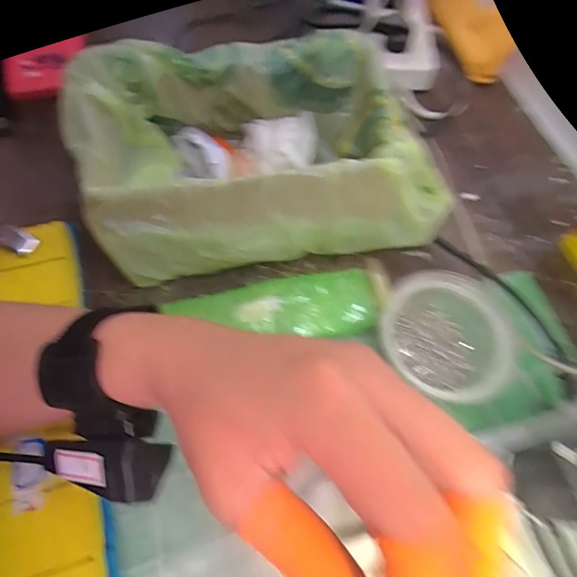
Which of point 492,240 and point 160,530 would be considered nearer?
point 160,530

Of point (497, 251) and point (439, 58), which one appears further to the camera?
point (439, 58)

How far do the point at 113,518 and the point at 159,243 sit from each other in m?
0.193

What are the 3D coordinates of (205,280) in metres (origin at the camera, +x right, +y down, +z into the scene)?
(-0.073, -0.007, 0.345)

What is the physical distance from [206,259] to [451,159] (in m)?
0.288

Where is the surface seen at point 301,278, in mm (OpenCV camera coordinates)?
(12, -9, 349)

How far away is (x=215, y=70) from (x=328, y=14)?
0.244 metres

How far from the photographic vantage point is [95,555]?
0.774 ft

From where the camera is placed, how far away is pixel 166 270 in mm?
328

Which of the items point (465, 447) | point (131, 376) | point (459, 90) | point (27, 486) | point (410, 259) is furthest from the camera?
point (459, 90)

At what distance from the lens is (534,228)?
40.5 cm

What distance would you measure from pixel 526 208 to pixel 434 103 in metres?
0.161

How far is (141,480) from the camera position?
19.3 centimetres

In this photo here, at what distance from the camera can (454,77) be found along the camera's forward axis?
1.578 ft

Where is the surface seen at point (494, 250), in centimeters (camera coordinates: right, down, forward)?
(20.6, -3.8, 39.2)

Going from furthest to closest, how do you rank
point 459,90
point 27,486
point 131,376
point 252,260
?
point 459,90, point 252,260, point 27,486, point 131,376

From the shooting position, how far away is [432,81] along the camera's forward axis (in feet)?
1.549

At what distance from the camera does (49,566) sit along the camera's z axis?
234mm

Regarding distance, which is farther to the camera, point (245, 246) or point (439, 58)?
point (439, 58)

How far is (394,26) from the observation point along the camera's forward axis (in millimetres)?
435

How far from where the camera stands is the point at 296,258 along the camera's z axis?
352 mm

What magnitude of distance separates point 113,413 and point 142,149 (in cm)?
22.7

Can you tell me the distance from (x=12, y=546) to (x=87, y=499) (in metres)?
0.047
